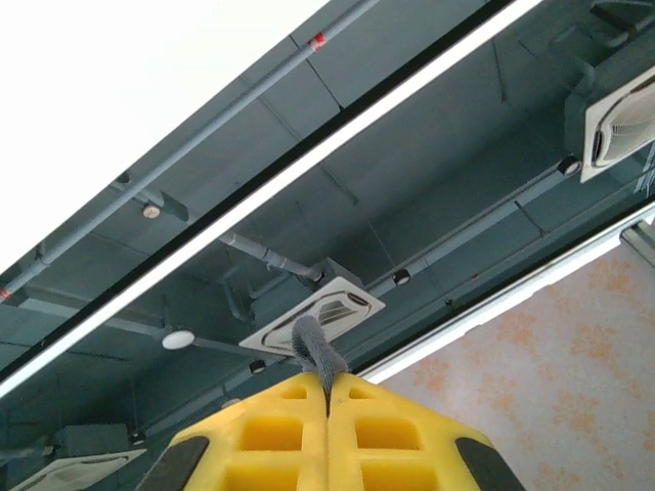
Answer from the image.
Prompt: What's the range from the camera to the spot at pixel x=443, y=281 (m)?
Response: roughly 3.998 m

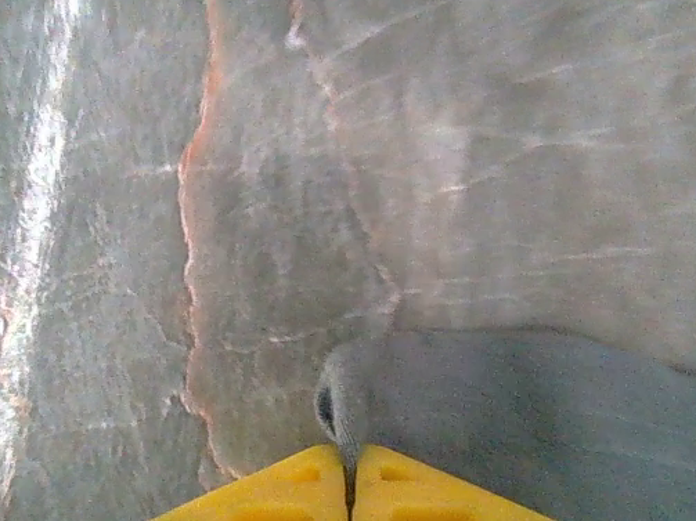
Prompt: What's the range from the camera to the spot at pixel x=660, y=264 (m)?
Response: roughly 0.106 m

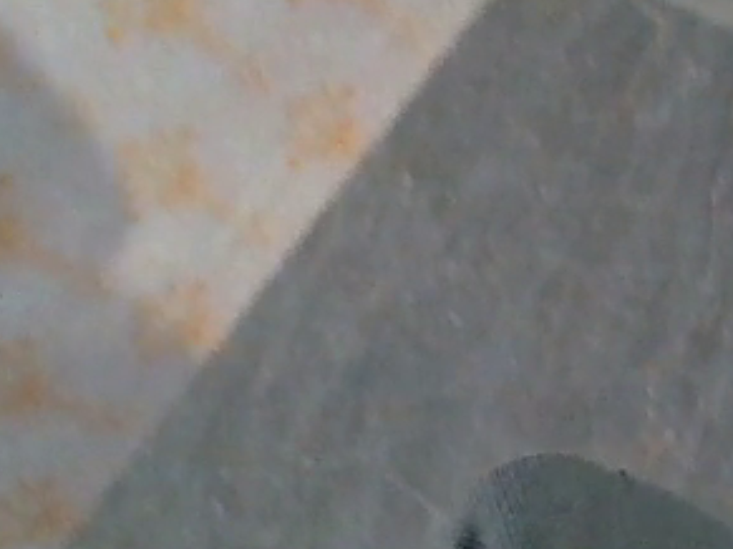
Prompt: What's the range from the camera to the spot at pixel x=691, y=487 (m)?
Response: roughly 0.380 m

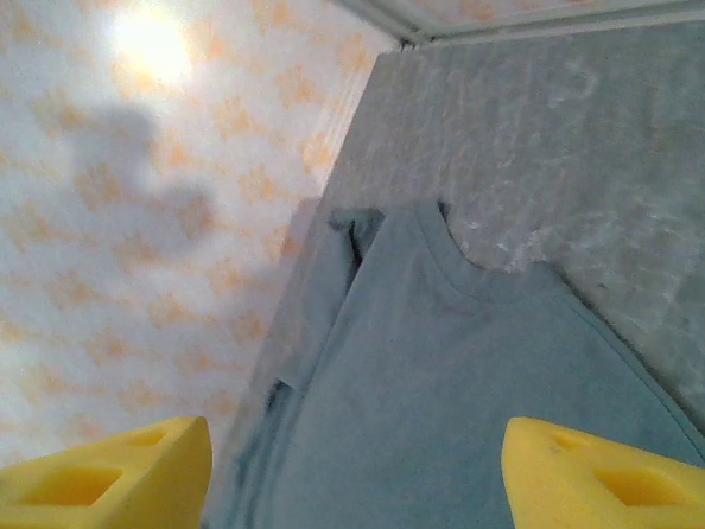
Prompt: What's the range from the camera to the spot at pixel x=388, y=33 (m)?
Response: roughly 0.643 m

